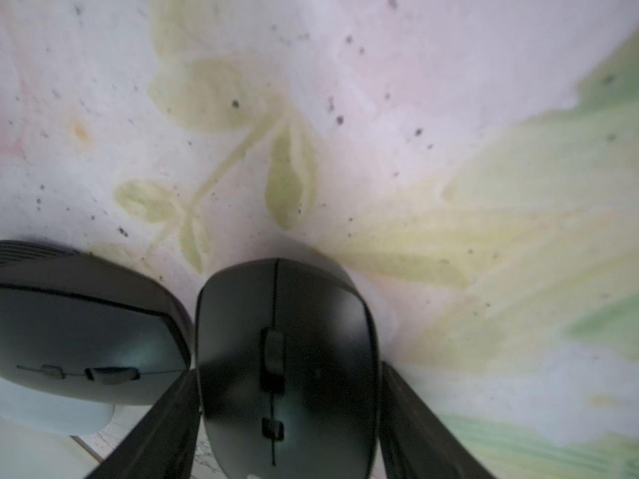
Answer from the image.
the black mouse seen at <283, 324> depth (from camera) (centimeters)	7.4
sideways and up-down gripper shift to the black mouse seen at <283, 324> (centimeters; use signs: + is right and down)	[-0.1, -3.4]
